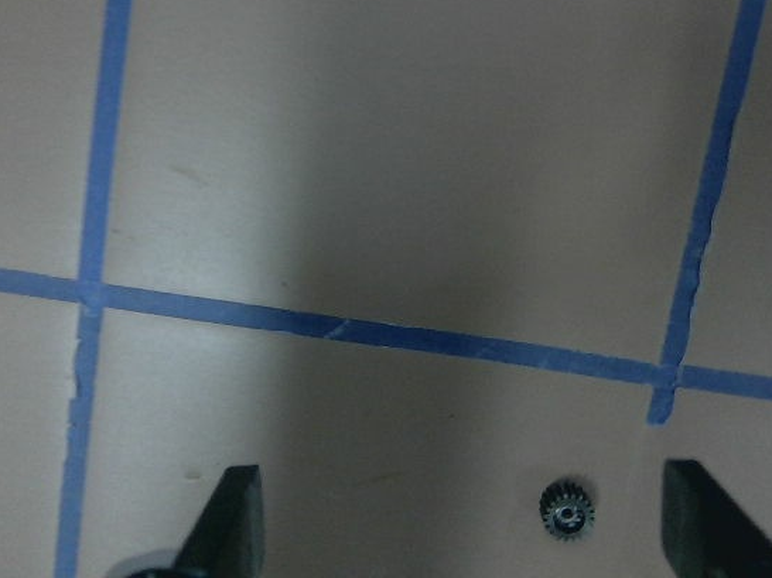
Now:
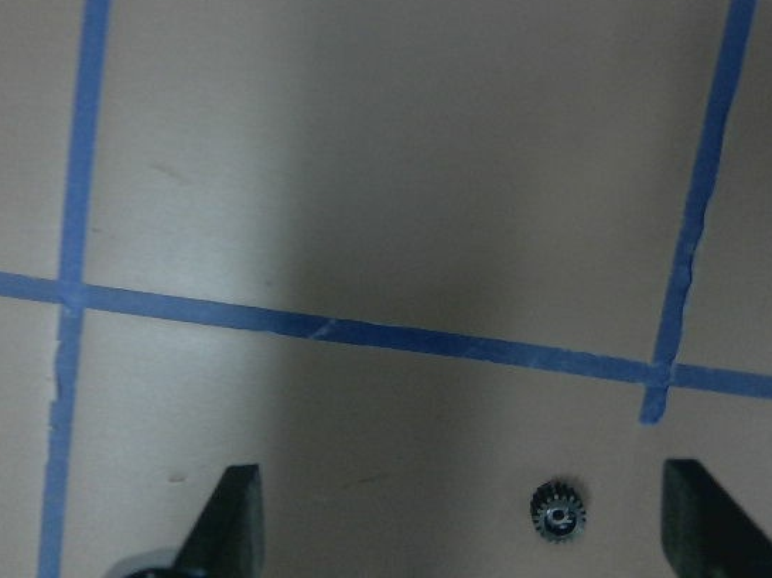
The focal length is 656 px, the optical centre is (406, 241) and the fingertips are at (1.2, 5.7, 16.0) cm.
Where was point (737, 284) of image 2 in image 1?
[742, 288]
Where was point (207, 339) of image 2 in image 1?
[224, 339]
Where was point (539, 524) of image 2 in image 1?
[548, 522]
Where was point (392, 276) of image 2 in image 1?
[405, 279]
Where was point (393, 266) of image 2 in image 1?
[407, 270]
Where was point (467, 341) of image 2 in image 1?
[478, 342]
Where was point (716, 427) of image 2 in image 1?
[721, 428]
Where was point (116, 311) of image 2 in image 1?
[135, 310]
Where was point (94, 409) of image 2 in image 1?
[111, 406]
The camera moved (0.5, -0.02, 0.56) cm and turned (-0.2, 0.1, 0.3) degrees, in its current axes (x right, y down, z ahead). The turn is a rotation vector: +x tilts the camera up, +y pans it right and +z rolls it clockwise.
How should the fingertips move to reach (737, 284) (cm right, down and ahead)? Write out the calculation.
Same point in image 1: (742, 288)
Lens distortion: small
Corrected for the turn = (742, 288) rotated by (0.2, -0.1, -0.3) degrees = (741, 284)
Parallax in x = 741 - 737 = 4 px, too small to triangulate
Depth ≈ 26.5 cm
Right of the camera = (x - centre x) · depth / focal length = (737 - 406) · 26.5 / 656 = 13.4 cm
Down from the camera = (y - centre y) · depth / focal length = (284 - 241) · 26.5 / 656 = 1.7 cm
Offset = (right, down, depth) - fingertips = (13.4, 1.7, 26.5) - (1.2, 5.7, 16.0) = (12.2, -4.0, 10.5) cm
Is that point where the fingertips would close? no
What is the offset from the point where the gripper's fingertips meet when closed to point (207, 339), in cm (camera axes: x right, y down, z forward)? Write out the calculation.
Same point in image 1: (224, 339)
Lens distortion: small
Corrected for the turn = (224, 339) rotated by (0.2, -0.1, -0.3) degrees = (223, 338)
Parallax in x = 223 - 207 = 16 px
Pixels from centre = 223 - 406 = -183 px
Depth = (focal length · move right - pixels from centre · move ahead) / parallax = (656 · 0.5 - (-183) · 0.56) / 16 = (328 - (-102.48)) / 16 = 430.48 / 16 = 26.9 cm
Right of the camera = (x - centre x) · depth / focal length = (207 - 406) · 26.9 / 656 = -8.2 cm
Down from the camera = (y - centre y) · depth / focal length = (339 - 241) · 26.9 / 656 = 4.0 cm
Offset = (right, down, depth) - fingertips = (-8.2, 4.0, 26.9) - (1.2, 5.7, 16.0) = (-9.4, -1.7, 10.9) cm
Is that point where the fingertips would close? no
